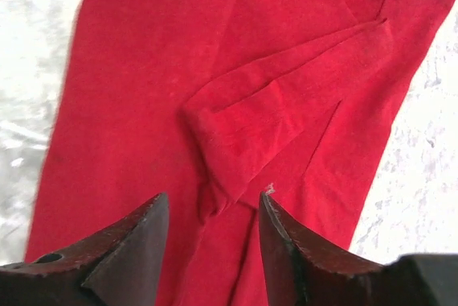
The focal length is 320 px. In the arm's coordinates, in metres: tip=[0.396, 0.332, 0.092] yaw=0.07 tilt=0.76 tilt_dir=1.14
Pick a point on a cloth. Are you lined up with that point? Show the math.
Cloth: at (221, 87)
Going straight down, the gripper lands at: (174, 169)
Offset right in the image ≈ 0.033 m
Offset up in the image ≈ 0.052 m
Image right, in the arm's axes = (cos(yaw), sin(yaw)) = (cos(0.07), sin(0.07)) = (0.998, 0.070)
Image up, in the arm's axes = (-sin(yaw), cos(yaw)) = (-0.070, 0.998)
Move = offset right * image right + offset up * image up = 0.033 * (0.998, 0.070) + 0.052 * (-0.070, 0.998) = (0.029, 0.054) m
New position = tip + move = (0.396, 0.332) + (0.029, 0.054) = (0.425, 0.386) m
Distance to move = sqrt(0.029^2 + 0.054^2) = 0.061 m
Lined up (within 0.02 m)? 0.061 >= 0.02, so no
